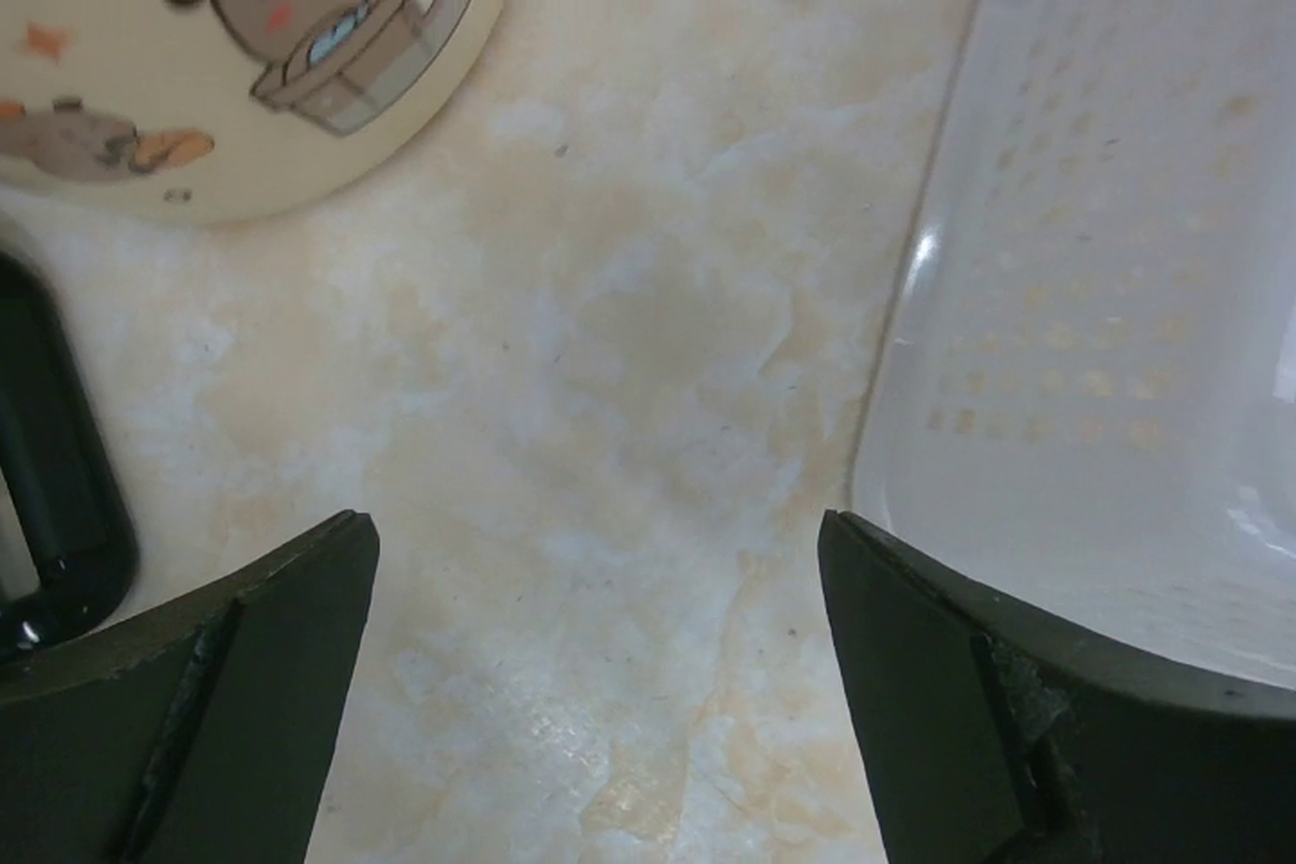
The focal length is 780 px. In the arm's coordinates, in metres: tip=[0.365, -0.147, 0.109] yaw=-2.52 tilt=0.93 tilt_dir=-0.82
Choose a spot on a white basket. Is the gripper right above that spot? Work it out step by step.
White basket: pixel (1104, 450)
Spot straight below the gripper: (645, 510)
Gap right in the image ~ 0.132 m
Gap up in the image ~ 0.018 m
Image right, in the arm's axes = (cos(yaw), sin(yaw)) = (cos(-2.52), sin(-2.52)) = (-0.813, -0.582)
Image up, in the arm's axes = (-sin(yaw), cos(yaw)) = (0.582, -0.813)
Move = gap right * image right + gap up * image up = 0.132 * (-0.813, -0.582) + 0.018 * (0.582, -0.813) = (-0.097, -0.091) m
New position = tip + move = (0.365, -0.147) + (-0.097, -0.091) = (0.268, -0.238) m
Distance to move = sqrt((-0.097)**2 + (-0.091)**2) = 0.133 m
Lined up (within 0.02 m)? 0.133 >= 0.02, so no
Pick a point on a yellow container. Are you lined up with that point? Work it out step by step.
Yellow container: pixel (164, 108)
Spot straight below the gripper: (645, 510)
Gap right in the image ~ -0.090 m
Gap up in the image ~ 0.087 m
Image right, in the arm's axes = (cos(yaw), sin(yaw)) = (cos(-2.52), sin(-2.52)) = (-0.813, -0.582)
Image up, in the arm's axes = (-sin(yaw), cos(yaw)) = (0.582, -0.813)
Move = gap right * image right + gap up * image up = -0.090 * (-0.813, -0.582) + 0.087 * (0.582, -0.813) = (0.124, -0.018) m
New position = tip + move = (0.365, -0.147) + (0.124, -0.018) = (0.489, -0.165) m
Distance to move = sqrt(0.124**2 + (-0.018)**2) = 0.125 m
Lined up (within 0.02 m)? 0.125 >= 0.02, so no
